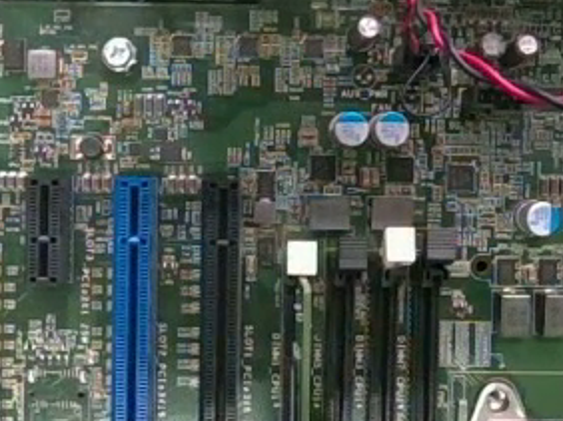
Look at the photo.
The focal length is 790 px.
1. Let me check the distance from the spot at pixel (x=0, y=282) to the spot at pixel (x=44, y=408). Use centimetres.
About 3.2 centimetres.
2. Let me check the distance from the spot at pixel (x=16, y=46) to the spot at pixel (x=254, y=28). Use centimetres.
About 5.7 centimetres.
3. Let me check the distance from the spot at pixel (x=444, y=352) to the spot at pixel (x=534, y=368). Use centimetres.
About 2.3 centimetres.
